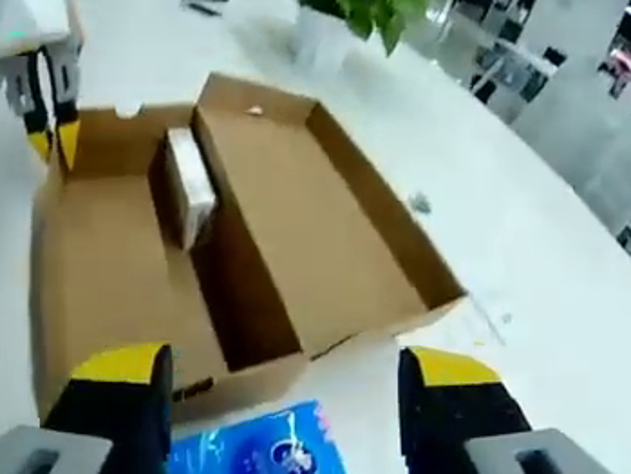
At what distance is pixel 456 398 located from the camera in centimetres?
8.3

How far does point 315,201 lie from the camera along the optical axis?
1.208ft

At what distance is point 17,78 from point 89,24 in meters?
0.581

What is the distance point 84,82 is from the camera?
49.4cm

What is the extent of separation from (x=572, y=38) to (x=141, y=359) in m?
5.561

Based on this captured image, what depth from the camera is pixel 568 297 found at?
52.8cm

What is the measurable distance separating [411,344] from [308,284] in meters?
0.168

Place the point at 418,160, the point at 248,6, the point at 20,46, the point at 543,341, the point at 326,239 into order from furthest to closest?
the point at 248,6
the point at 418,160
the point at 543,341
the point at 326,239
the point at 20,46

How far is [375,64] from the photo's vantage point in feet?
3.173

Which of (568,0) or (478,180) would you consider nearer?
(478,180)

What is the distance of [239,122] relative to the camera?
0.402m

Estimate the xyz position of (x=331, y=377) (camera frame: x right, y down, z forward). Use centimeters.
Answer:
(1.7, 12.8, 33.3)

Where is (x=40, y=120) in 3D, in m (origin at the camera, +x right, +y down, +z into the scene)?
(-0.260, -0.103, 0.280)

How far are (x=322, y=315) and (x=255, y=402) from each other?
0.091 metres

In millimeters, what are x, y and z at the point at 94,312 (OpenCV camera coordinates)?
(-186, 71, 286)

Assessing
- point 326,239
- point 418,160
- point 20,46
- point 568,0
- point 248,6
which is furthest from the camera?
point 568,0

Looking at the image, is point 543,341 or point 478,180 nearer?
point 543,341

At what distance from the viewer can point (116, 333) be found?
0.927 feet

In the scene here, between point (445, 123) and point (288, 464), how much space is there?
0.829m

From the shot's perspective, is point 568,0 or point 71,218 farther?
point 568,0

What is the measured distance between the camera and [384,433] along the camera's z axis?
0.308 m

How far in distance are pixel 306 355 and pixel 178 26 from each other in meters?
0.840

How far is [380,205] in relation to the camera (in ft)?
1.292
